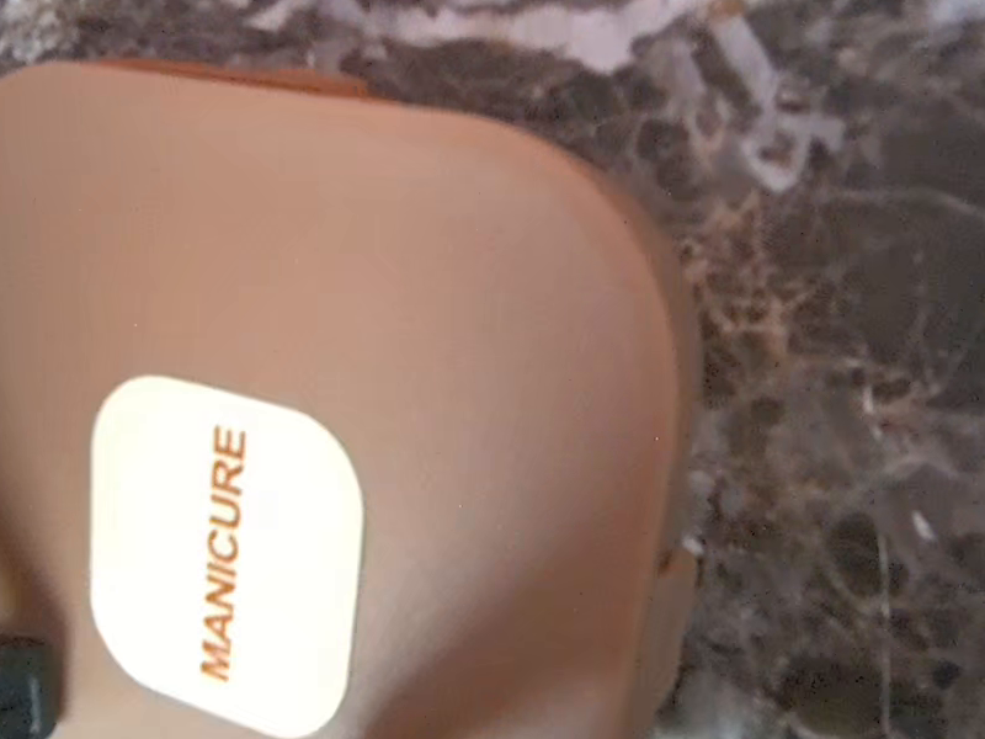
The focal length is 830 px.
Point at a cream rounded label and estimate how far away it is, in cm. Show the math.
Position in the image: (223, 482)
Endpoints: (205, 711), (236, 395)
Size in the image = √((236 - 205)² + (711 - 395)²) = 318 px
Real size ≈ 4.0 cm
Distance from the camera = focal length · real size / size in the image = 830 · 4.0 / 318 = 10.4 cm
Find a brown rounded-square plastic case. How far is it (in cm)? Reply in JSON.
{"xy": [379, 266], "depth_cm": 9.0}
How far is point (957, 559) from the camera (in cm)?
10.0
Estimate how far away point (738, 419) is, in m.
0.106
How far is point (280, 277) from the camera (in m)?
0.094
